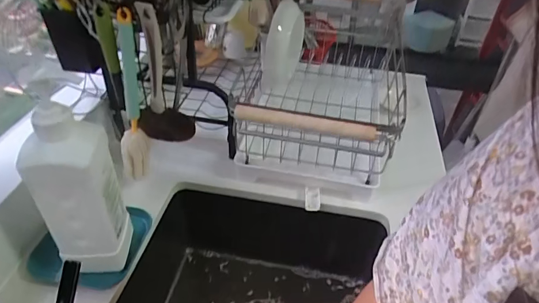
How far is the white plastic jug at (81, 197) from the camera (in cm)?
48.6
